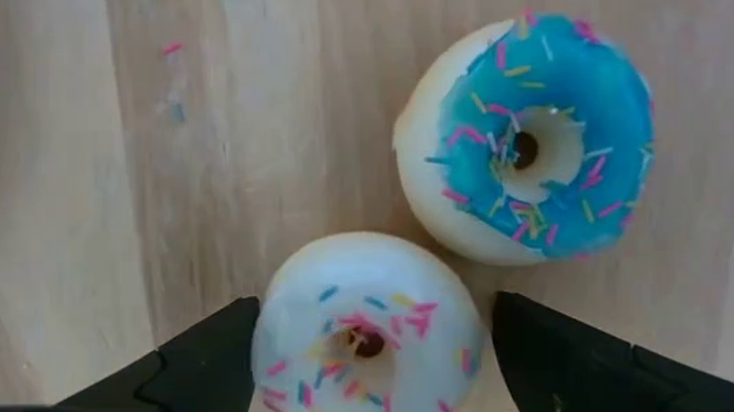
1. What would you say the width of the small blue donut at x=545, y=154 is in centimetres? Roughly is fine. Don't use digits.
Four centimetres
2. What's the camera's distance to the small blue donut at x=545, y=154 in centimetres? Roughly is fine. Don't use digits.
Nine centimetres
